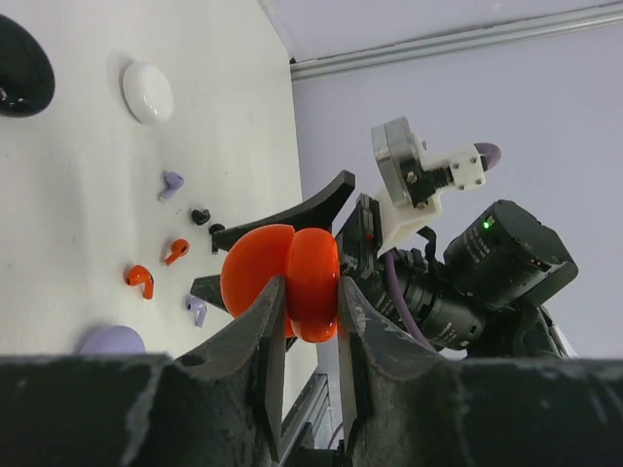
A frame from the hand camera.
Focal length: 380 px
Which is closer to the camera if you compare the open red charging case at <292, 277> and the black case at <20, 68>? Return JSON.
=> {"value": "open red charging case"}
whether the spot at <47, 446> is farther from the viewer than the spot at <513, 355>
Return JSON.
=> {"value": false}
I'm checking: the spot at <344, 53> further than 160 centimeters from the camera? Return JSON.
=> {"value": false}
